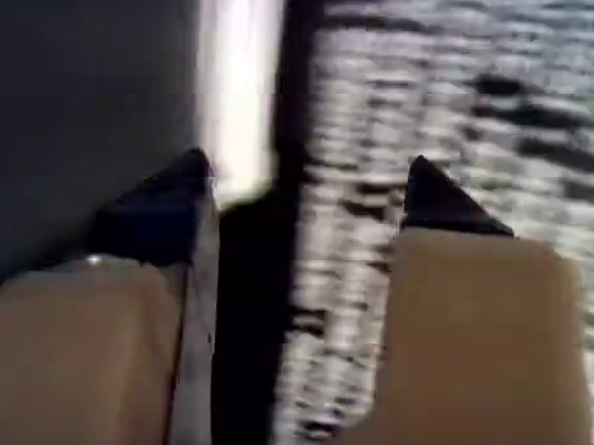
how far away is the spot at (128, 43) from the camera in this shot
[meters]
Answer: around 0.522 m
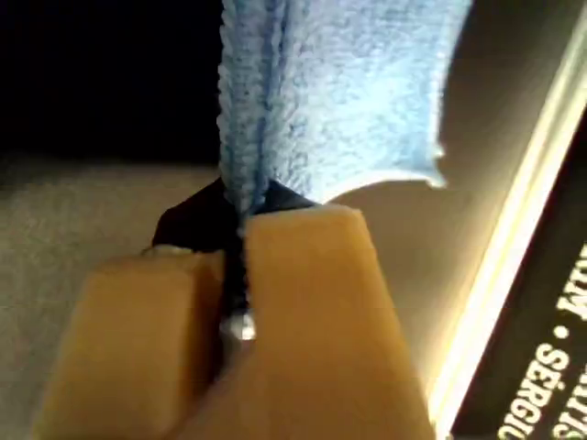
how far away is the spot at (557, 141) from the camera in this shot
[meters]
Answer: around 0.400 m
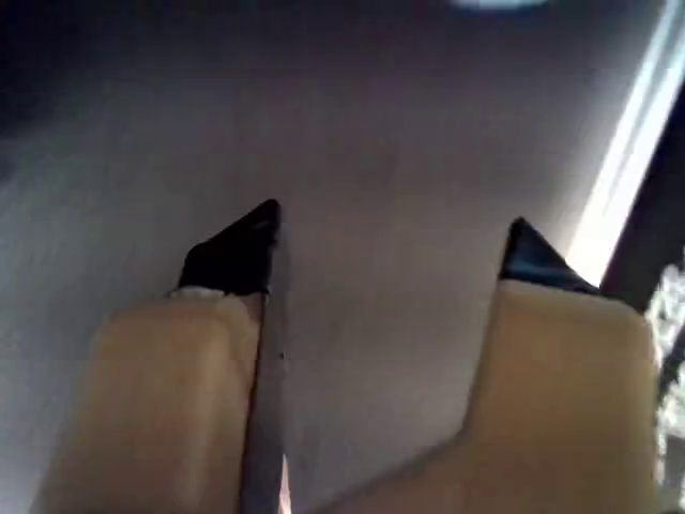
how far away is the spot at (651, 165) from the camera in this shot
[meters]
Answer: around 0.441 m
